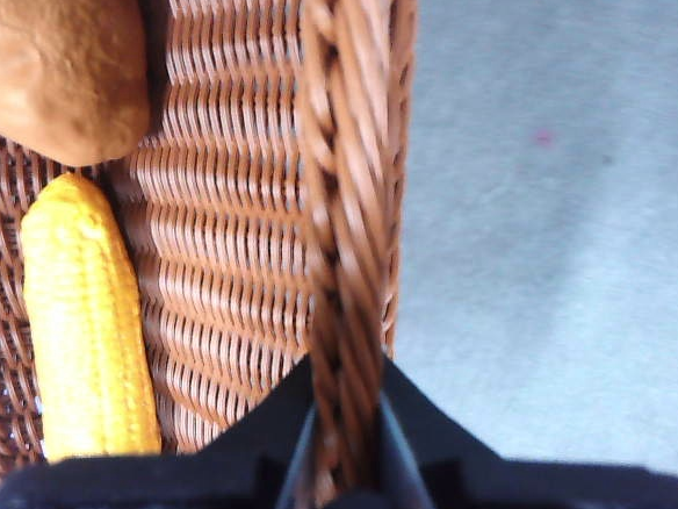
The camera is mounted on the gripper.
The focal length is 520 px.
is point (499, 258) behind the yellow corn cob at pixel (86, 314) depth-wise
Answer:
Yes
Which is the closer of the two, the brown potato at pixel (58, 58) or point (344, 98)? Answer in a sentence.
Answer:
The nearer one is point (344, 98).
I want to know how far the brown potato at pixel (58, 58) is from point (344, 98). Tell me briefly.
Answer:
Just about 0.117 m.
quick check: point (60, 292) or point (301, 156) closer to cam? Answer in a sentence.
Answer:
Point (301, 156) sits closer.
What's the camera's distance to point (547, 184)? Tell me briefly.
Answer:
Estimated at 0.303 m.
